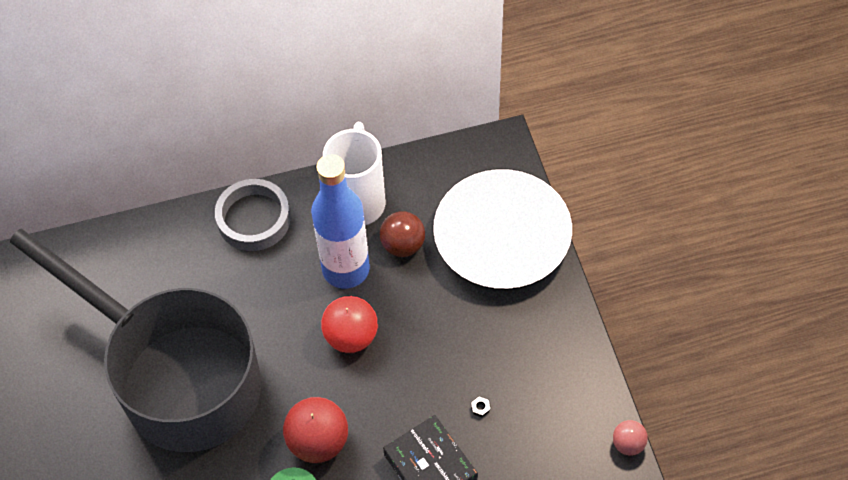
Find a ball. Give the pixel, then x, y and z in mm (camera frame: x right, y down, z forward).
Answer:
(630, 437), at (235, 225, 1575)

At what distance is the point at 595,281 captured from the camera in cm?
241.9

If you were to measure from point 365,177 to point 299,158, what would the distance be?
370 mm

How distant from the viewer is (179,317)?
1673mm

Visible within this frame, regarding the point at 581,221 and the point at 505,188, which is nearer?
the point at 505,188

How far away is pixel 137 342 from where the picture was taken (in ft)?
5.447

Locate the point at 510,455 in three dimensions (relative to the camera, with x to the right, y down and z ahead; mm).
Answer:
(100, 250, 1608)

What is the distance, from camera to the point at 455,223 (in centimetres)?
175.5

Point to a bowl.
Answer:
(502, 228)

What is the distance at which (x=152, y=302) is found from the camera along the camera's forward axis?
1.625 metres

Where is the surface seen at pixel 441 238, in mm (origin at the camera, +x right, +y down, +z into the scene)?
(22, -2, 1728)

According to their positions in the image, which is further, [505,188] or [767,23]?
[767,23]

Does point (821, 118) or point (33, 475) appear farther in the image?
point (821, 118)

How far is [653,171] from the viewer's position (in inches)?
99.70

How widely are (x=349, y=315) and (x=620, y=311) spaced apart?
2.840ft

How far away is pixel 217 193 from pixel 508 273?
1.297 feet

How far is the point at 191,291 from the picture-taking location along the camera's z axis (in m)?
1.623

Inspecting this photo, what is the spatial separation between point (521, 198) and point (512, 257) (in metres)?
0.083

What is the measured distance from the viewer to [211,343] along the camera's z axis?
1.686 metres
